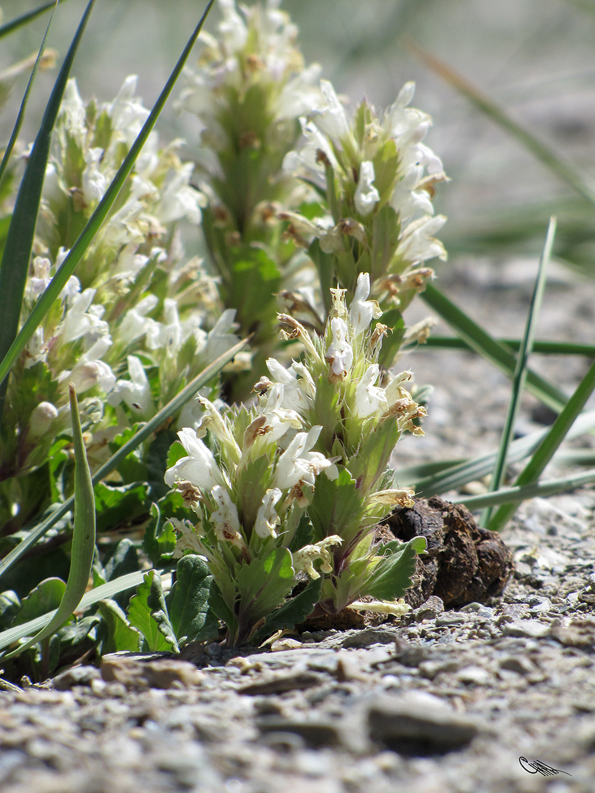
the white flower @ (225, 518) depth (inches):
11
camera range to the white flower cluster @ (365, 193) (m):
0.33
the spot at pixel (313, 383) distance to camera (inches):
12
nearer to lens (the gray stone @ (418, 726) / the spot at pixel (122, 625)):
gray stone @ (418, 726)
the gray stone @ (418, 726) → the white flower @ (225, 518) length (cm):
8
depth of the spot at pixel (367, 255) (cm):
34
